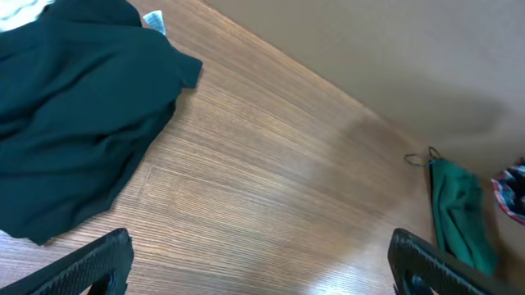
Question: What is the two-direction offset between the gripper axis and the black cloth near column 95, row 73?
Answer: Left: 16.2 cm, then up: 2.5 cm.

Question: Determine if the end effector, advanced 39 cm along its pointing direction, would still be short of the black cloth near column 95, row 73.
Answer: No.

